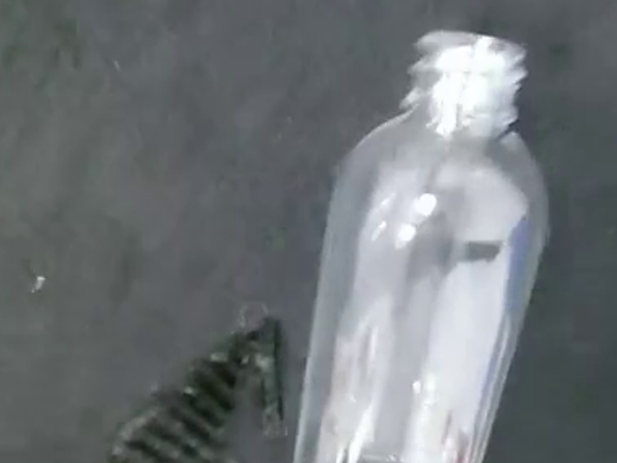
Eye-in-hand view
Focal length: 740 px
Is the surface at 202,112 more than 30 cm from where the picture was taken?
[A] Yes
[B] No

B

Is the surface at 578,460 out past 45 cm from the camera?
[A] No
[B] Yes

A

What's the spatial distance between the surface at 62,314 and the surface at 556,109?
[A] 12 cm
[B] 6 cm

A

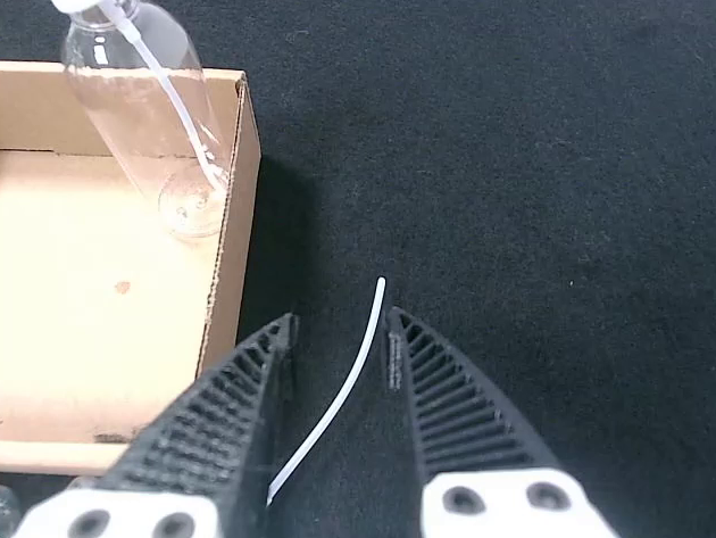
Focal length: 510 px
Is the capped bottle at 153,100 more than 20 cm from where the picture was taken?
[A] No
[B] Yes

A

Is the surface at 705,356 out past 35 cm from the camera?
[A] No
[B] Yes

A

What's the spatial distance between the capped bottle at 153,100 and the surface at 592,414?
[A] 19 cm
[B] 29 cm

A

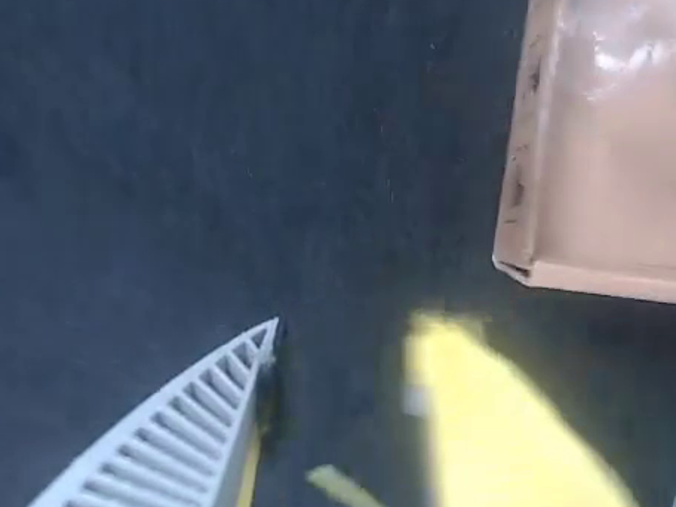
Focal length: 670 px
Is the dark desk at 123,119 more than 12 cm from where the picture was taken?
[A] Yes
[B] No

A

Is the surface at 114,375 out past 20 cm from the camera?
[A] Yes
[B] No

A

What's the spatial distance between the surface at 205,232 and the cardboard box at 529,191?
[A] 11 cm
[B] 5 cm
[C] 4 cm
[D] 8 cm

A

